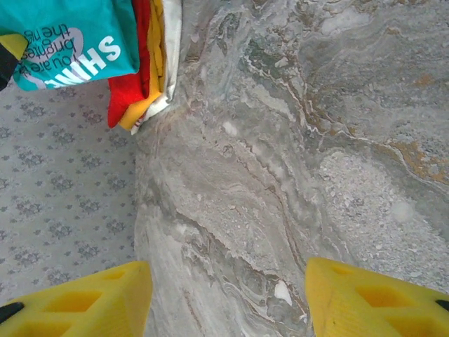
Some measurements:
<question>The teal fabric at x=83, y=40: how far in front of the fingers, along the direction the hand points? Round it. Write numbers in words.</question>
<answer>Thirty-seven centimetres</answer>
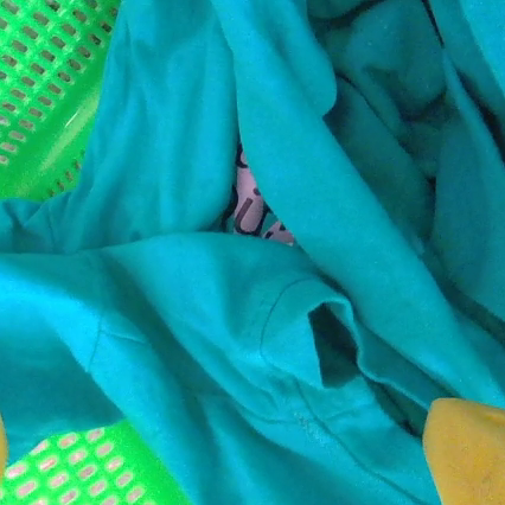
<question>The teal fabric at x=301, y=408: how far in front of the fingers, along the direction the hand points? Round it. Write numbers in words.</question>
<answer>Four centimetres</answer>
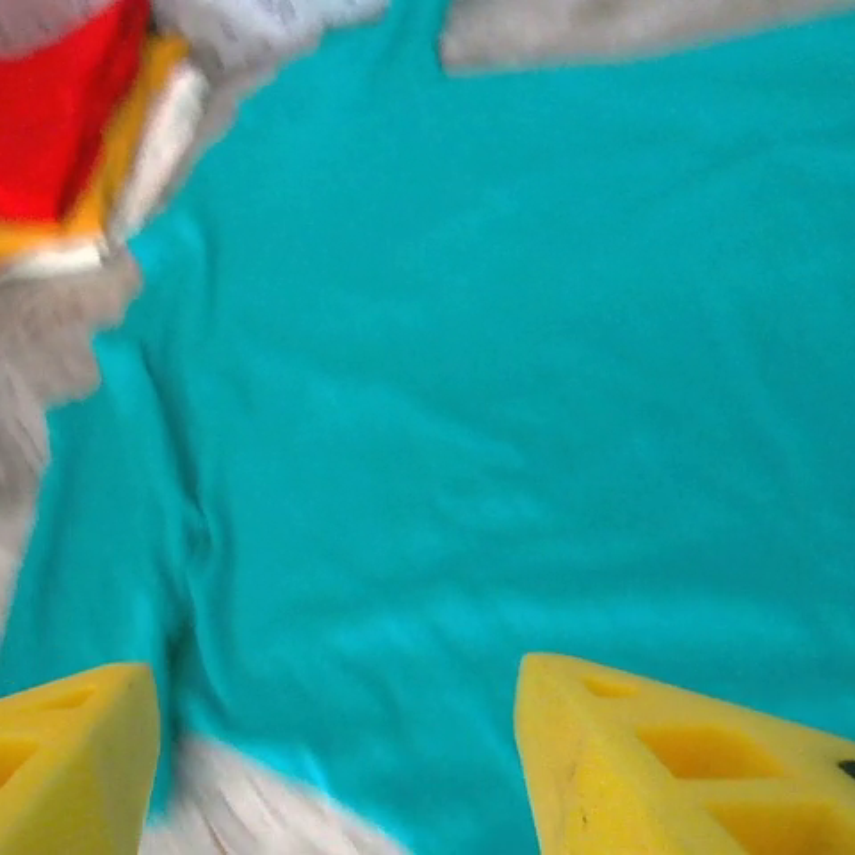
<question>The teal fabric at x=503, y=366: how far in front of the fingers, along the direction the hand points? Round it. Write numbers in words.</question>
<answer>Twenty-four centimetres</answer>
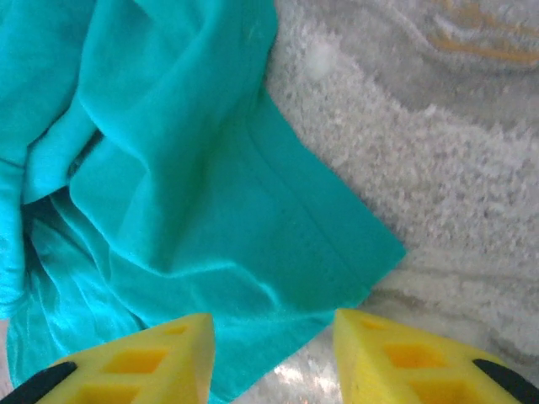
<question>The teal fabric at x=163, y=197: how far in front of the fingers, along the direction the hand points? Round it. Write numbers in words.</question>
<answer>Two centimetres</answer>
